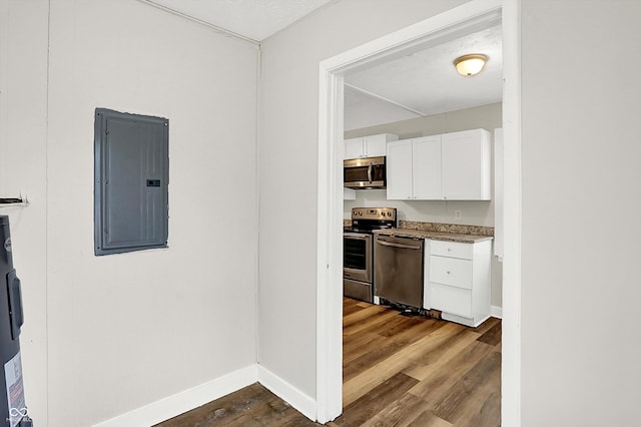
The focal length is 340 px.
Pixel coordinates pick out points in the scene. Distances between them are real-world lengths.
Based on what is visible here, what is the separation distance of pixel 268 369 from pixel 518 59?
2373 millimetres

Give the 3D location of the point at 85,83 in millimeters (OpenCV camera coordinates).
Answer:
(-1254, -693, 1793)

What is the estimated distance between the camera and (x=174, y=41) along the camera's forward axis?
2.10 m

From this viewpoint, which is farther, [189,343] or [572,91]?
[189,343]

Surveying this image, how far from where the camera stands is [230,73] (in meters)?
2.36

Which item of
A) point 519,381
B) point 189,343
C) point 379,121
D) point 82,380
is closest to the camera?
point 519,381

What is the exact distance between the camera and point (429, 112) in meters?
4.42

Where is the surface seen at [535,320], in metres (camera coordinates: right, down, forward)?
(0.82, 0.41, 1.28)

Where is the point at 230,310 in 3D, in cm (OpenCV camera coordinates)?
(-64, 69, 241)

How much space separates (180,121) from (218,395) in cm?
185

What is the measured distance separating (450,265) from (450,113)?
1987mm

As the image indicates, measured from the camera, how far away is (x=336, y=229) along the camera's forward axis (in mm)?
2102

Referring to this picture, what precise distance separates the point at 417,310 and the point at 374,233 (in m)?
1.10

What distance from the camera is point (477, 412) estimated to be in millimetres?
2188

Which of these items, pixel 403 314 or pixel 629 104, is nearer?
pixel 629 104

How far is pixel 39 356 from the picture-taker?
5.46ft

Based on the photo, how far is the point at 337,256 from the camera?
2.12 m

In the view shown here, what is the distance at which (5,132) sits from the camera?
1576 millimetres

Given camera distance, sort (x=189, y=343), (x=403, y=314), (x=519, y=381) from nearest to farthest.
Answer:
(x=519, y=381), (x=189, y=343), (x=403, y=314)

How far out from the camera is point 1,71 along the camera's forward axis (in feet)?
5.12

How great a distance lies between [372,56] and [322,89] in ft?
1.24

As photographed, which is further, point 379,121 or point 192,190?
point 379,121

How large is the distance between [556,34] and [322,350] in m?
1.90
